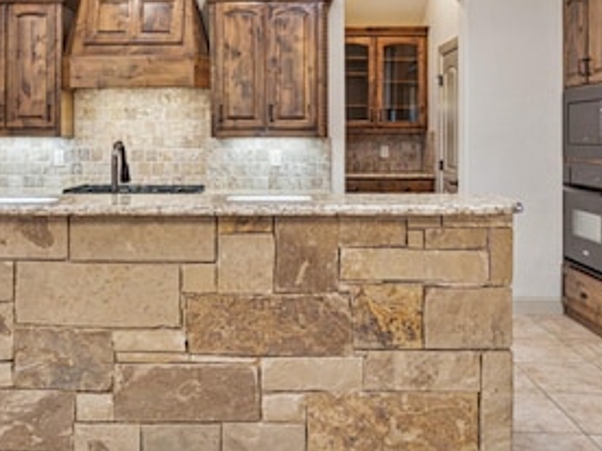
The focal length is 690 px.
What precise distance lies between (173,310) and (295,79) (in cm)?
272

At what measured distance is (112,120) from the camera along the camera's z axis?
507cm

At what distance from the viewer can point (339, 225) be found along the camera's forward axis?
2.36 m

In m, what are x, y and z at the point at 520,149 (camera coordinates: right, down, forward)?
(1.62, -0.58, 5.14)

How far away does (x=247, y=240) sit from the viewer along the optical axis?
2360 mm

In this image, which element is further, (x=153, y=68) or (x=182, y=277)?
(x=153, y=68)

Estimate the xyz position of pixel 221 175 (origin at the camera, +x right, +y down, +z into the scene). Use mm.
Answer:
(-600, -387, 5101)

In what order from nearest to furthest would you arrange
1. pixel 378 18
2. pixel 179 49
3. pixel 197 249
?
pixel 197 249, pixel 179 49, pixel 378 18

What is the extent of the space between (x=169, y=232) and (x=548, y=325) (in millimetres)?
3432

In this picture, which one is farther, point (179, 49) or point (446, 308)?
point (179, 49)

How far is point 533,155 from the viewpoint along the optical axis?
203 inches

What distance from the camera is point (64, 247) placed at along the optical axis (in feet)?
7.75

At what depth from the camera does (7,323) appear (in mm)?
2389

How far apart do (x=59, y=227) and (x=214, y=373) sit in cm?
73

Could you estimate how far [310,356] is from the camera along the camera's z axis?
2408 mm

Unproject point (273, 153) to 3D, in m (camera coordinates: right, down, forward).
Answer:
(-0.21, -0.55, 5.09)

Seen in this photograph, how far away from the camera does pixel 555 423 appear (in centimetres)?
336

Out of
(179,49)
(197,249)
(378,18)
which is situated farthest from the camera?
(378,18)

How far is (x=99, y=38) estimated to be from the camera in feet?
14.9

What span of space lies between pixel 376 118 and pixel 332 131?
2770mm

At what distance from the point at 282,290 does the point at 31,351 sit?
889 mm

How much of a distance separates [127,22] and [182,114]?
810mm
